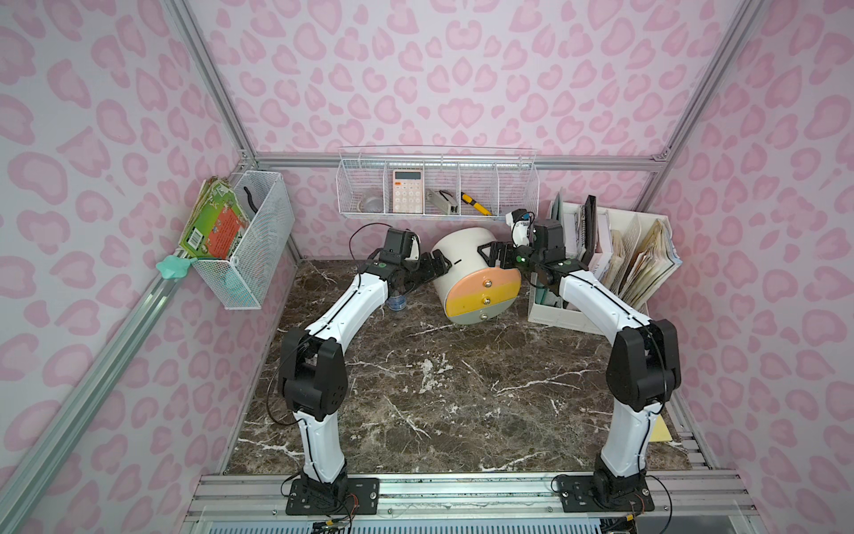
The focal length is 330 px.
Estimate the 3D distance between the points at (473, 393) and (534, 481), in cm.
24.5
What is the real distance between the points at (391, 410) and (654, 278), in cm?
78.7
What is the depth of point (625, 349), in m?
0.506
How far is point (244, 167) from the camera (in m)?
0.919
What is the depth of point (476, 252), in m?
0.894
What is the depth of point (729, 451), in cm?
79.8
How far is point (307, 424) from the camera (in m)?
0.551
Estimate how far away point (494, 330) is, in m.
1.035
